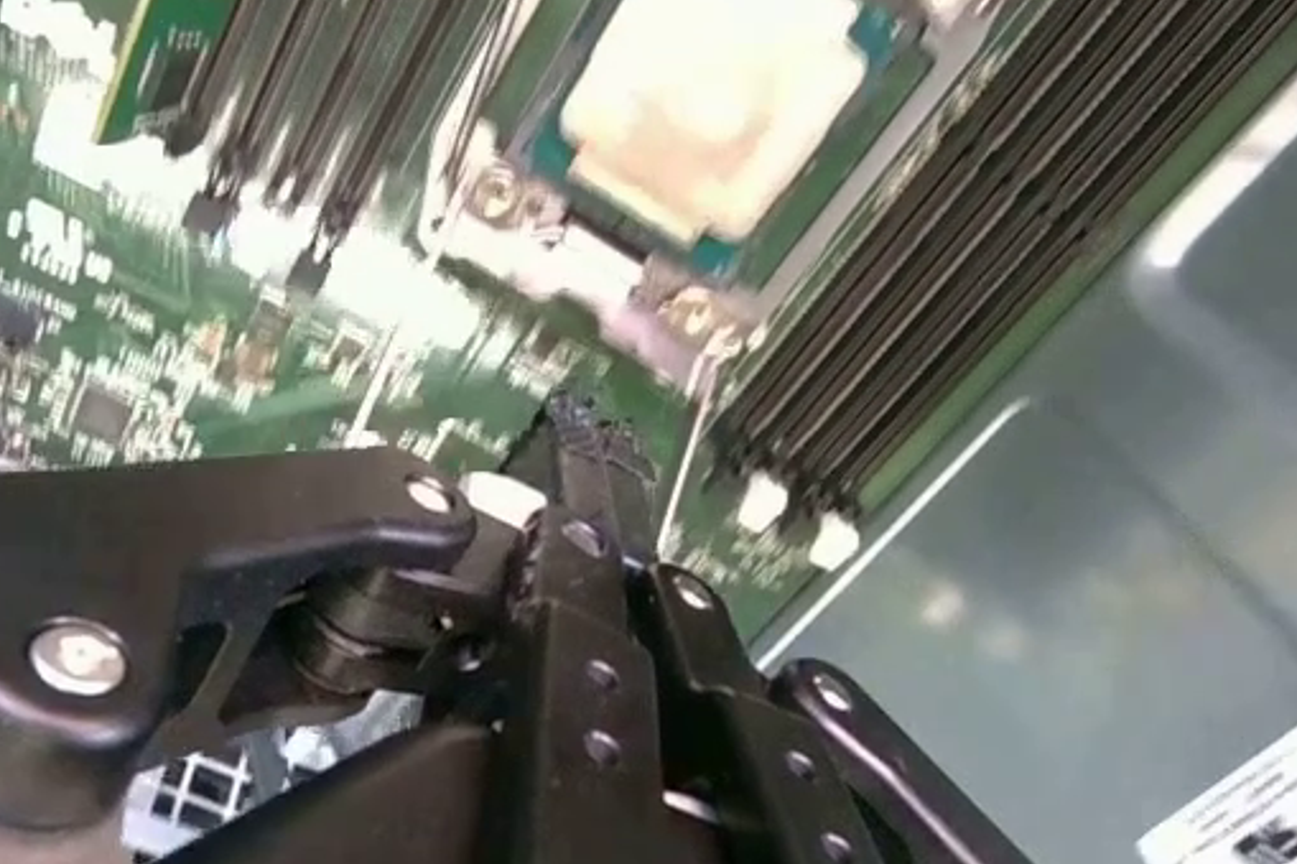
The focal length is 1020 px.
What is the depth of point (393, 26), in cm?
17.4
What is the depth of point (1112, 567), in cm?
17.4
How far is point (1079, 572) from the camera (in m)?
0.180
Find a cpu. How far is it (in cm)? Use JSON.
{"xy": [719, 82], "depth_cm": 17.5}
